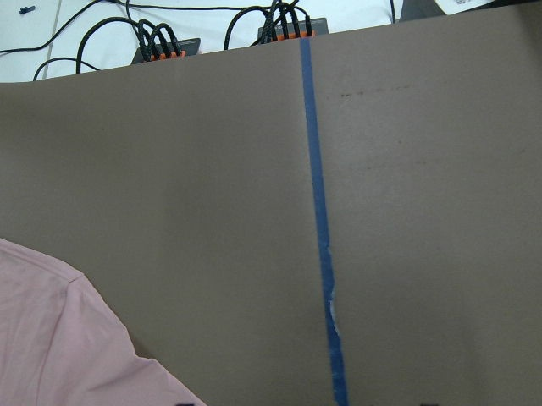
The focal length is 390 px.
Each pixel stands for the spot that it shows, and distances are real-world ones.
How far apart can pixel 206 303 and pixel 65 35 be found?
1.783 feet

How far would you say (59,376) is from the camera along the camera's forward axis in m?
0.321

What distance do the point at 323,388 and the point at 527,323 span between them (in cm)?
15.6

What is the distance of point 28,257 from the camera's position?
36.5 centimetres

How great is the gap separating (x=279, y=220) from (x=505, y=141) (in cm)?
20.6

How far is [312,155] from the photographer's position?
1.182 feet

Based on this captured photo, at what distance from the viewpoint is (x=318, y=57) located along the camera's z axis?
1.311 ft

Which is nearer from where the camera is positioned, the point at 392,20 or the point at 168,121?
the point at 168,121

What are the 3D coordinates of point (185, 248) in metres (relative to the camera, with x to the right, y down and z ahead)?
(-0.076, 0.041, 0.347)

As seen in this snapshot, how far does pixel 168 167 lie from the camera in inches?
14.93

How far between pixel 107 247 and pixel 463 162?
0.325 m

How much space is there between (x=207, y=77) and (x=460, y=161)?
0.261 metres

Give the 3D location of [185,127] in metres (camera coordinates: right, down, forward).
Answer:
(-0.087, -0.075, 0.393)

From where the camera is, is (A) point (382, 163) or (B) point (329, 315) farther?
(A) point (382, 163)

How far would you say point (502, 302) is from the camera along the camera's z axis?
292mm

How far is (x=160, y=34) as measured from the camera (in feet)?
1.698

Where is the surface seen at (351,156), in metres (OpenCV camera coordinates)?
(0.071, -0.041, 0.354)

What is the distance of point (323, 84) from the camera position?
387 mm

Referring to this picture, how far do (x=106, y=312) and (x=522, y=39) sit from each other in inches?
17.99

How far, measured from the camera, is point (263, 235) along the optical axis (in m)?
0.340

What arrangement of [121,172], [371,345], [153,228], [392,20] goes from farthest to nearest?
[392,20] → [121,172] → [153,228] → [371,345]

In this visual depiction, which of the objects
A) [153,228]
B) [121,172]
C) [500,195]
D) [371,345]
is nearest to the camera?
[371,345]
